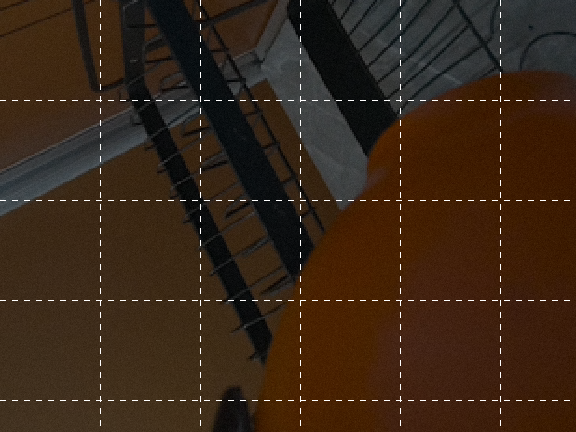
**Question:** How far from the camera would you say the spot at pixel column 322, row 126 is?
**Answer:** 72.2 centimeters from the camera.

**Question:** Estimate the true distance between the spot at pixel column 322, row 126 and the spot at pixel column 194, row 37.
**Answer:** 47.7 centimeters

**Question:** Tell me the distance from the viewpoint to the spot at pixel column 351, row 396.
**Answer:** Depth: 7.0 centimeters.

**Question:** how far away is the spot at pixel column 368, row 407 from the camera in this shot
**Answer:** Roughly 6.8 centimeters from the viewpoint.

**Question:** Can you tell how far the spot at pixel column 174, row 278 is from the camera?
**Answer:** 79.4 centimeters or so.

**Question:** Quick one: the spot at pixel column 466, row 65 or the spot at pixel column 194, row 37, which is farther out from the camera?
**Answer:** I think the spot at pixel column 466, row 65.

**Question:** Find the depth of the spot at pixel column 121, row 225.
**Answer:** That's 78.1 centimeters.

